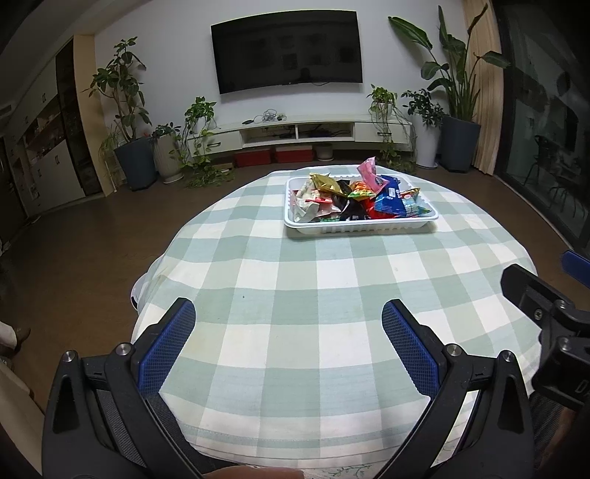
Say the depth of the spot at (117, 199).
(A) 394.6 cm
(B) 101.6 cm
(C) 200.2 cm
C
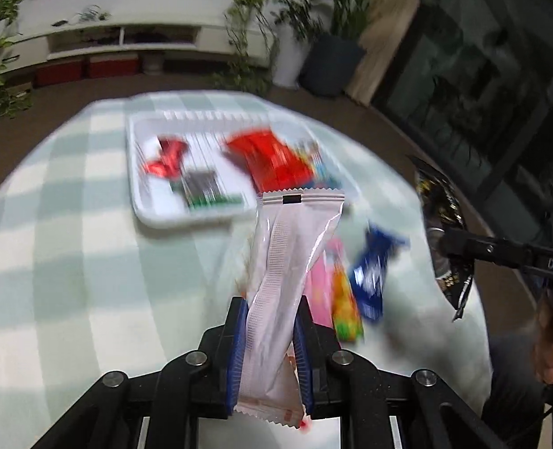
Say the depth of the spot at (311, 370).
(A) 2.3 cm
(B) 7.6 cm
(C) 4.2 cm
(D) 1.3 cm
B
